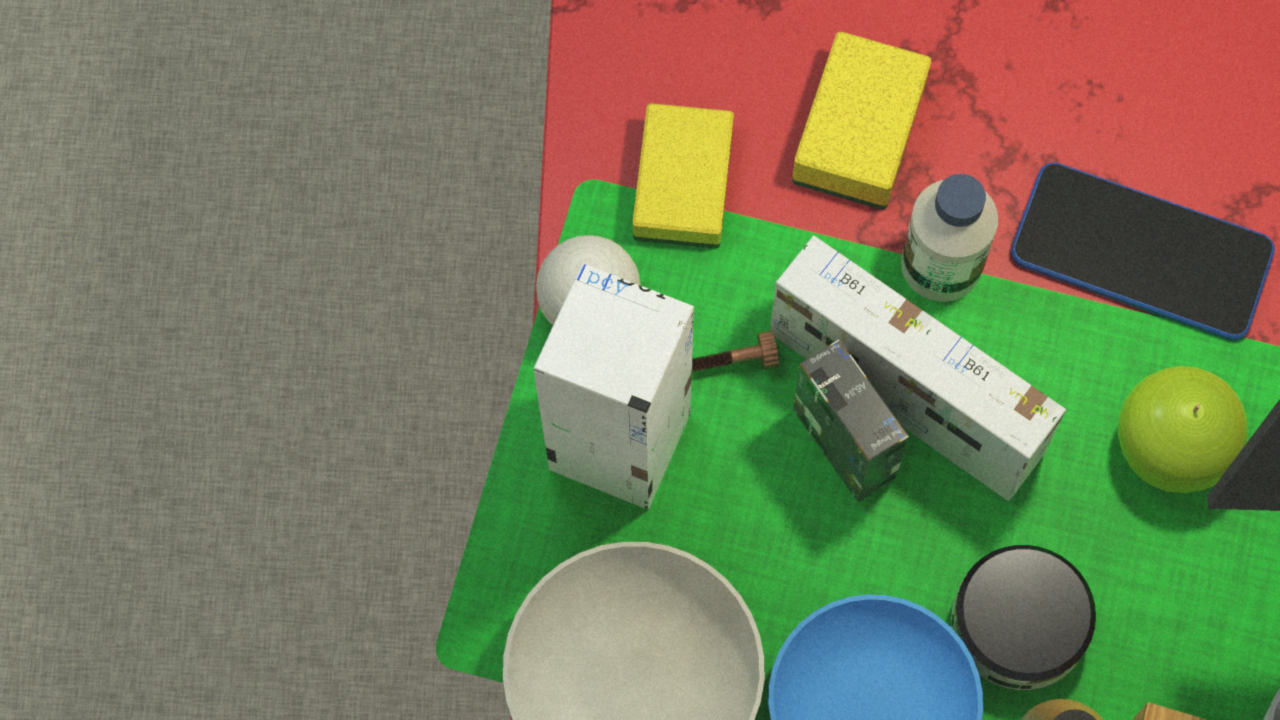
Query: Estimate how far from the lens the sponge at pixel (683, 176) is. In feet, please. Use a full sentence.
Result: The distance from the camera to the sponge at pixel (683, 176) is 5.1 ft.
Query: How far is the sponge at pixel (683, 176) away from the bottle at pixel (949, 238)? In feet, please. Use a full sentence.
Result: The sponge at pixel (683, 176) and the bottle at pixel (949, 238) are 0.6 ft apart.
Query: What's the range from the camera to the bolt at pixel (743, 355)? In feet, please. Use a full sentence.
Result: Relative to the camera, the bolt at pixel (743, 355) sits at a depth of 5.0 ft.
